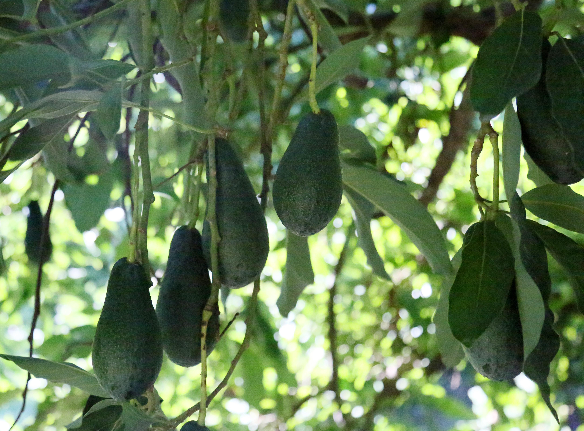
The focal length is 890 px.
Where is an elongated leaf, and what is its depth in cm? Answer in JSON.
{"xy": [534, 273], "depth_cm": 74.6}
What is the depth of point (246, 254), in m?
0.80
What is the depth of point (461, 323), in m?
0.72
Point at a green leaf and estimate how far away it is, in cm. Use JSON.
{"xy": [480, 281], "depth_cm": 73.6}
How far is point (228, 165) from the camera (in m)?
0.85
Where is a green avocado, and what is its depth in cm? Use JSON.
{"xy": [236, 222], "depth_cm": 80.7}
